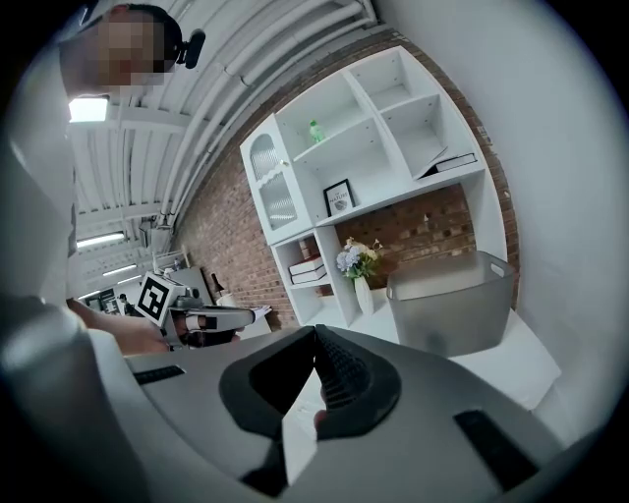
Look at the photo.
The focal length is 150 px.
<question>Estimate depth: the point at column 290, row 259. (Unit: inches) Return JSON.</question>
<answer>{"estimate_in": 33.5}</answer>
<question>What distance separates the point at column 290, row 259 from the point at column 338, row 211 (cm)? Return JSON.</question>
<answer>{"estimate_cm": 38.1}</answer>
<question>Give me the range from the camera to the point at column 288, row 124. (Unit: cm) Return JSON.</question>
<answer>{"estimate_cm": 66.8}</answer>
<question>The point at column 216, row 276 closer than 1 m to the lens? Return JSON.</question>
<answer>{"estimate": false}</answer>
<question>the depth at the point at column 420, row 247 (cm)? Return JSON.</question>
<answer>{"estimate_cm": 70.2}</answer>
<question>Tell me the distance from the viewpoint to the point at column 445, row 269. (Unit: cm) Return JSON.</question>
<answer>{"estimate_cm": 45.1}</answer>
